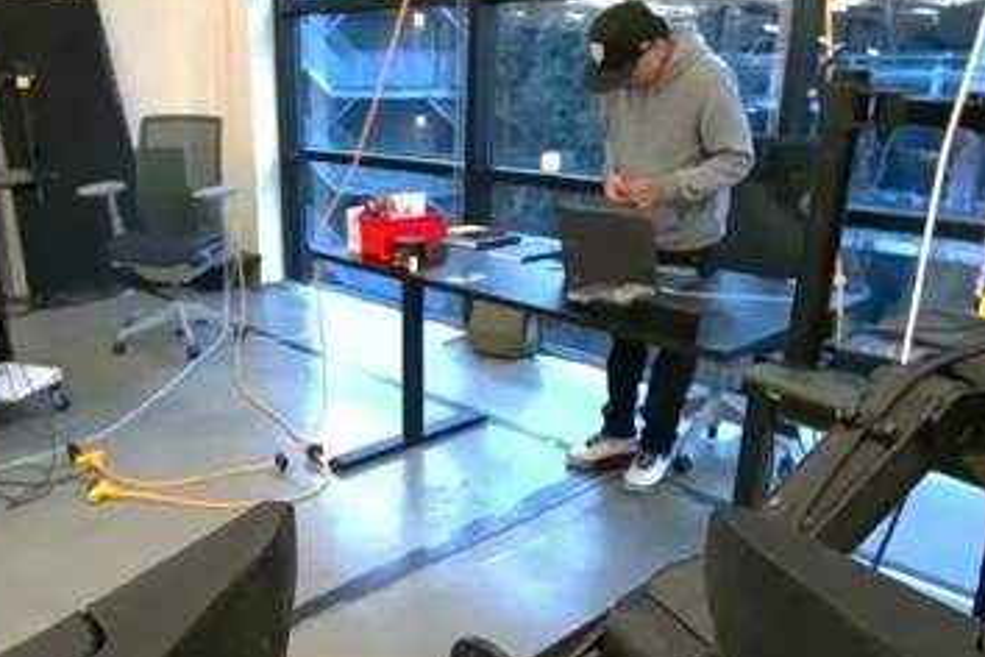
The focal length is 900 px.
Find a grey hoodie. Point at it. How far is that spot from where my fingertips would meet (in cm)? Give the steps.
Where the fingertips would meet: pixel (498, 542), depth ≈ 11.0 cm
Grey hoodie: pixel (674, 123), depth ≈ 257.0 cm
Forward = object depth - fingertip depth = 257.0 - 11.0 = 246.0 cm
Right of the fingertips ≈ 73.4 cm
Down from the fingertips ≈ -76.5 cm
Total distance = √(forward² + right² + down²) = √(246.0² + 73.4² + (-76.5)²) = 267.9 cm
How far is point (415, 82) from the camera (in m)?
4.86
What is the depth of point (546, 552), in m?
2.78
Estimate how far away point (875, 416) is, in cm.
48.2
